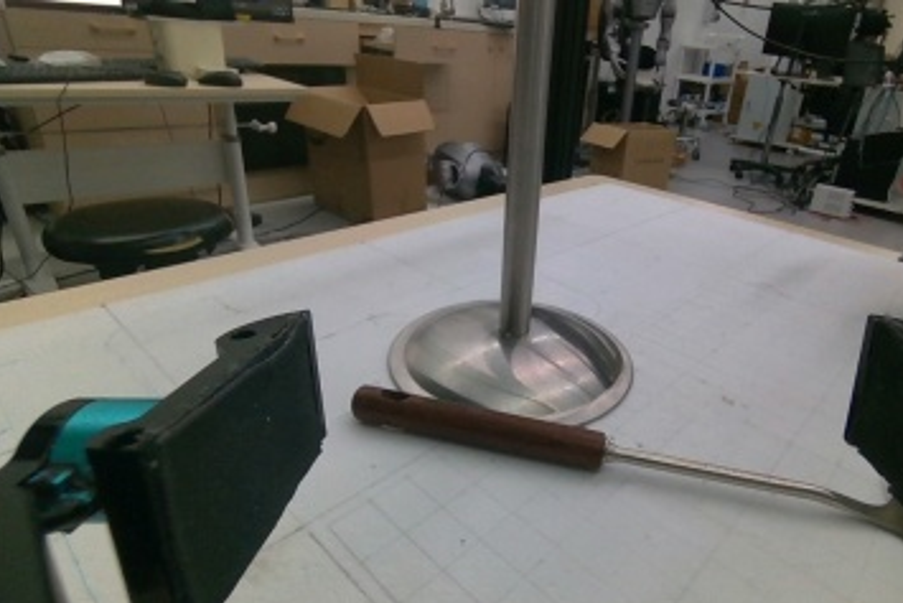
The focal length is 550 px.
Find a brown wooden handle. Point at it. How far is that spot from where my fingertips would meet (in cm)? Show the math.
Where the fingertips would meet: at (576, 342), depth ~ 11.4 cm
Brown wooden handle: at (520, 436), depth ~ 26.1 cm
Ahead = object depth - fingertip depth = 26.1 - 11.4 = 14.7 cm
Right of the fingertips ~ -1.4 cm
Down from the fingertips ~ 5.4 cm
Distance = sqrt(ahead**2 + right**2 + down**2) = sqrt(14.7**2 + (-1.4)**2 + 5.4**2) = 15.7 cm
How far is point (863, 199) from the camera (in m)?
3.386
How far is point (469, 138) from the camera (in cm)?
313.2
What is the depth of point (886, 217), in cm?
333.6
